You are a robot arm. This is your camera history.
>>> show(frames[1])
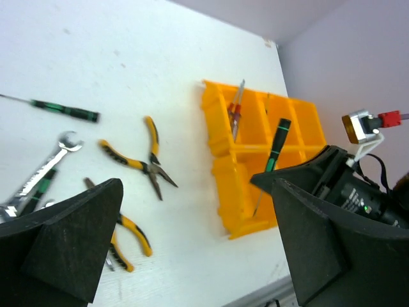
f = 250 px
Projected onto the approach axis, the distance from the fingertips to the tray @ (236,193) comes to 17.0cm.
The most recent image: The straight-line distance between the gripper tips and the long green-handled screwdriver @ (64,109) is 34.6cm.
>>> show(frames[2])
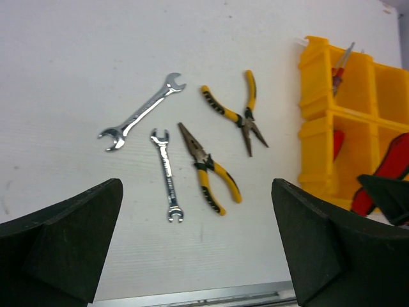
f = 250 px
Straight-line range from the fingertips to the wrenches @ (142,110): 26.8cm.
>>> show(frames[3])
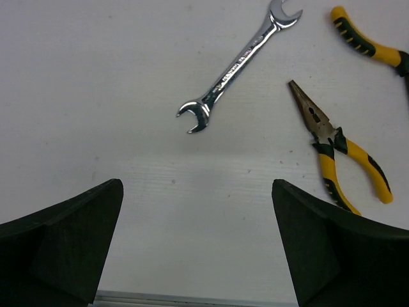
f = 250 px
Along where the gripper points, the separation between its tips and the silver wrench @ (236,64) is 15.7cm.
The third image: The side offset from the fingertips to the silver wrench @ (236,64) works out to 3.8cm to the right.
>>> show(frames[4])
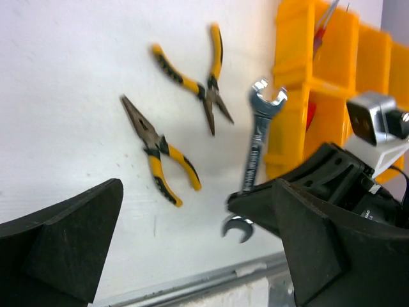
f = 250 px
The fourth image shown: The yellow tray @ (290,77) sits 32.3cm from the gripper's fingertips.
